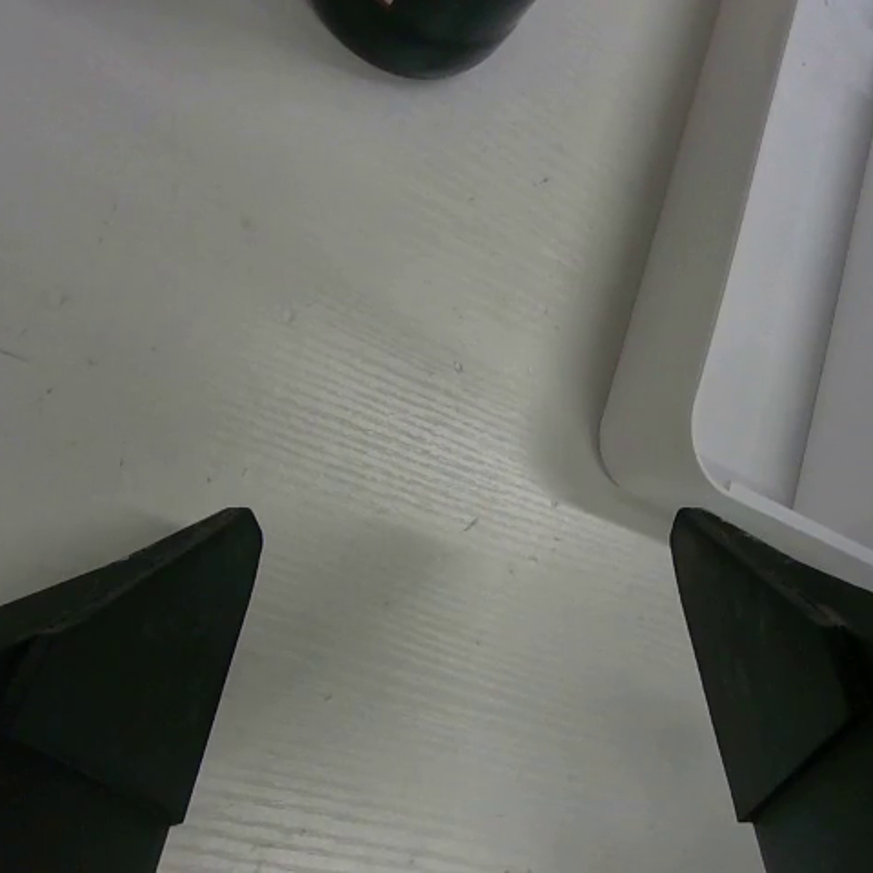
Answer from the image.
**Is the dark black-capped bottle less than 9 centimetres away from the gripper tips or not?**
No

